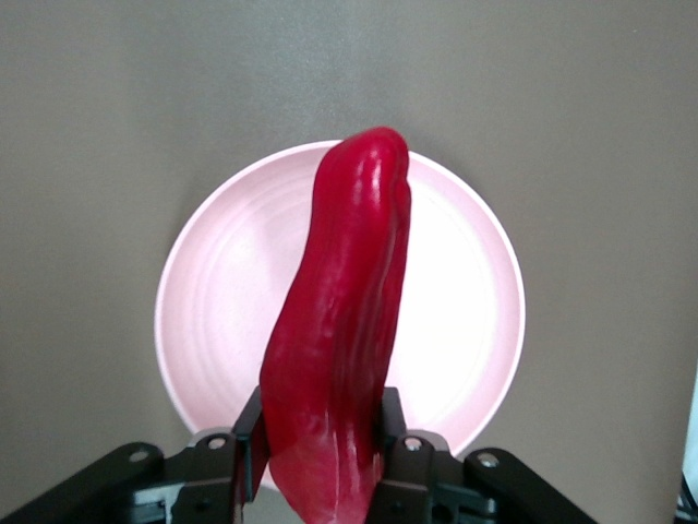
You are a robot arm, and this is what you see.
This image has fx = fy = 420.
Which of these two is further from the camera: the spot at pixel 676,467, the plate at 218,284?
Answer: the spot at pixel 676,467
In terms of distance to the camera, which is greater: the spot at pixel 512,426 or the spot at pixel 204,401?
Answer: the spot at pixel 512,426
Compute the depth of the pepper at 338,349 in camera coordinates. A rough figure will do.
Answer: 12 centimetres
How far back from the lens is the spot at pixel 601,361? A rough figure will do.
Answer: 28 centimetres
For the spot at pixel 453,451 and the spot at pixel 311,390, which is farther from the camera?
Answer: the spot at pixel 453,451
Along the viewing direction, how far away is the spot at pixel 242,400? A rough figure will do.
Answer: 25 centimetres
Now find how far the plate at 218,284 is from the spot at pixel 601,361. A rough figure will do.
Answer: 25 centimetres
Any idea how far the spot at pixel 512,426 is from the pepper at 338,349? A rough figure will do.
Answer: 21 centimetres
